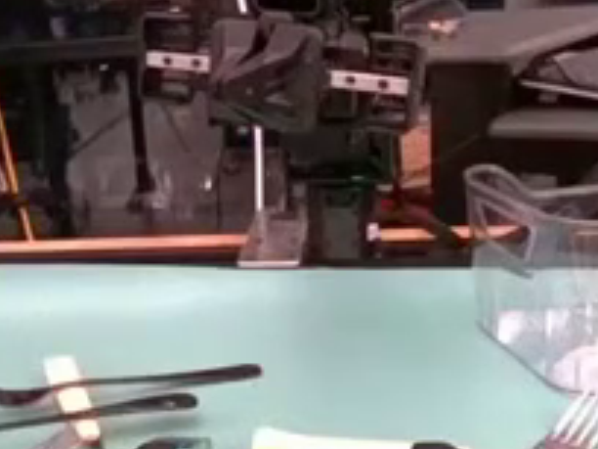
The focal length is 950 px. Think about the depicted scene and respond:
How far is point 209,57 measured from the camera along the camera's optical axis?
1.923ft

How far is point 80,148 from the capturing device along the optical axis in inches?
139.13

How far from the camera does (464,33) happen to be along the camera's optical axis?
1.294 metres

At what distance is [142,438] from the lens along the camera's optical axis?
51.4 cm

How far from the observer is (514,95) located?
1.141 m

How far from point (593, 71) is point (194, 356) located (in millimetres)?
762

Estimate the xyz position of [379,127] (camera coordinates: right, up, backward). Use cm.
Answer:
(4.8, 5.9, -60.8)

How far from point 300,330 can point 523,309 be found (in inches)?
6.22

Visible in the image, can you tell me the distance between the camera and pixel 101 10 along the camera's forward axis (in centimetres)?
357.2

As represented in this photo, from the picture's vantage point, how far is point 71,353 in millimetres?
638

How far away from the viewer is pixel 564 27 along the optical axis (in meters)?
1.332

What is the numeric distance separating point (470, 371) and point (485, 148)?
1.881 feet

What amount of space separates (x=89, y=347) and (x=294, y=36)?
0.253 meters

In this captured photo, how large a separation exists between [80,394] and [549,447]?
0.874 feet

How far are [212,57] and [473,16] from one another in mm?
955

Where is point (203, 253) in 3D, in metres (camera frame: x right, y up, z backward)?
(-0.086, -0.027, -0.832)

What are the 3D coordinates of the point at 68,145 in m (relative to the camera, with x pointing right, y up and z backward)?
(-0.868, 0.293, -3.529)

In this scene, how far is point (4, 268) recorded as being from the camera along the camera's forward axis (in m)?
0.798
